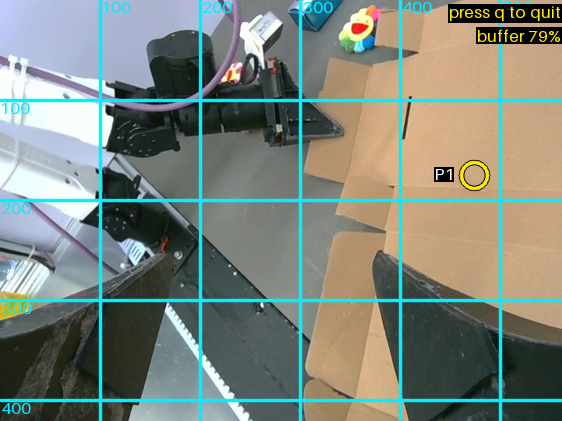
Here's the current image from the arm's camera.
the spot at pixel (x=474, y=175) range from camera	37 cm
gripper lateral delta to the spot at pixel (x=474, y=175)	right 21 cm
